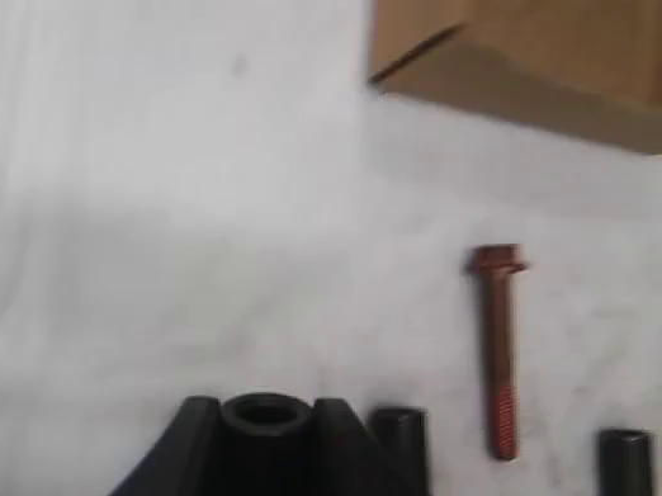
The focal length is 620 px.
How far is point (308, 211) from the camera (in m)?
0.201
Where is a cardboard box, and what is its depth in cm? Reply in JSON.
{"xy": [570, 66], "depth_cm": 24.7}
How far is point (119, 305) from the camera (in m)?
0.176
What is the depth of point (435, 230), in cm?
22.2
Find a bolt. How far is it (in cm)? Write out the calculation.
Location: (493, 263)
Endpoints: (499, 245), (499, 459)
Apparent size = 459 − 245 = 214 px
Physical size ≈ 7.5 cm
Distance = focal length × physical size / apparent size = 620 × 7.5 / 214 = 21.7 cm
